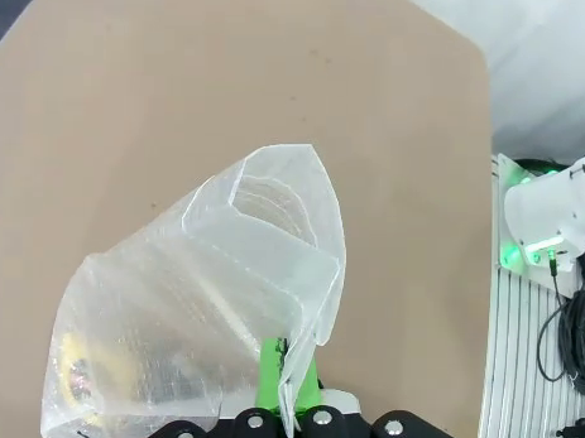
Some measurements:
Question: From the camera, how far is point (466, 25) (inches)? Answer in a sentence.
Answer: I'd estimate 47.3 inches.

Question: What is the direct line distance between point (466, 25) and point (0, 326) (inches)? Tell me briefly.
Answer: About 52.6 inches.

Question: Camera distance of point (368, 345) (inches)? Answer in a sentence.
Answer: Point (368, 345) sits about 16.1 inches away.

